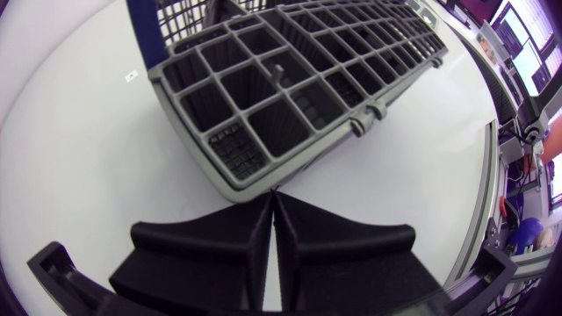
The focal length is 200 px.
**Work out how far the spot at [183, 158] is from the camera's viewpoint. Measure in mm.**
175

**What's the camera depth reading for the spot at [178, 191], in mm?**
163

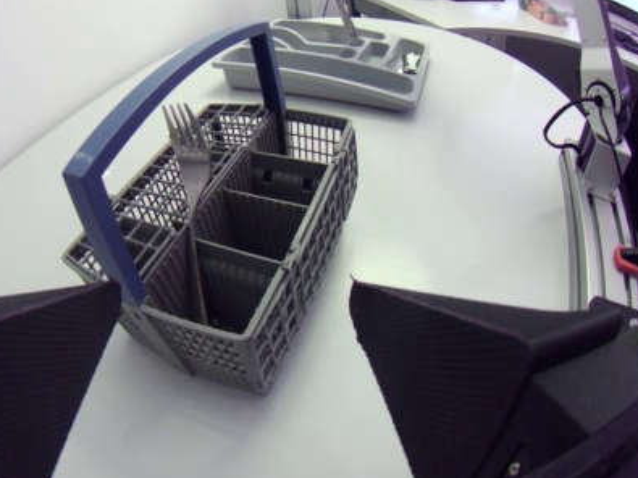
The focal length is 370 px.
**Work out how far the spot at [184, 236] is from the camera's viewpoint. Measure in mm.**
228

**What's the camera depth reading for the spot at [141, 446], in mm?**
232

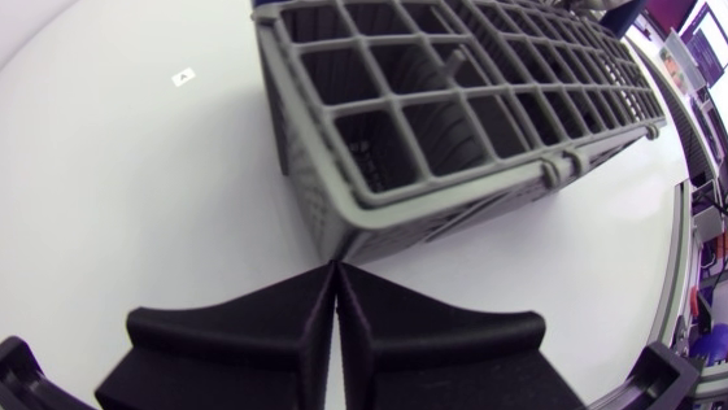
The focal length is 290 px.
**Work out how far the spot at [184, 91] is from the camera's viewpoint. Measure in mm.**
182

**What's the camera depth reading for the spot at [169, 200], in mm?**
155

